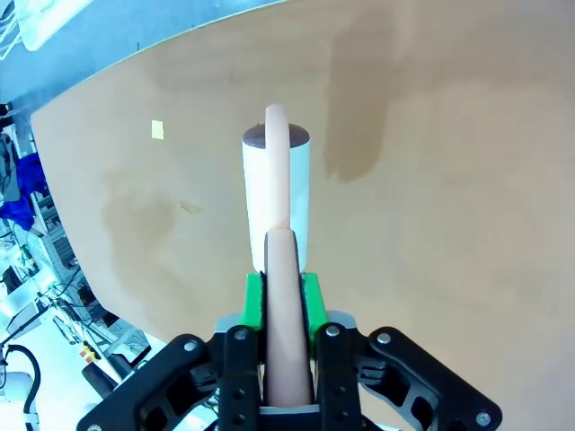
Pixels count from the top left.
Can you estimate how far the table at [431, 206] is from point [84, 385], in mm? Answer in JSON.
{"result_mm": 3605}

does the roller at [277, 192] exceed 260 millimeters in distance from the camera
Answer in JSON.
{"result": false}

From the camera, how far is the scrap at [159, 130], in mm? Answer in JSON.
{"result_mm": 393}

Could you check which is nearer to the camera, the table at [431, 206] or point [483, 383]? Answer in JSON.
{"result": "table at [431, 206]"}

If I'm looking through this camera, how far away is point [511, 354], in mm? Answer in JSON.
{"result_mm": 283}

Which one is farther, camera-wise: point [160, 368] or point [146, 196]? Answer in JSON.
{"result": "point [146, 196]"}

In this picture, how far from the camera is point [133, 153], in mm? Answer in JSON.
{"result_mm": 441}

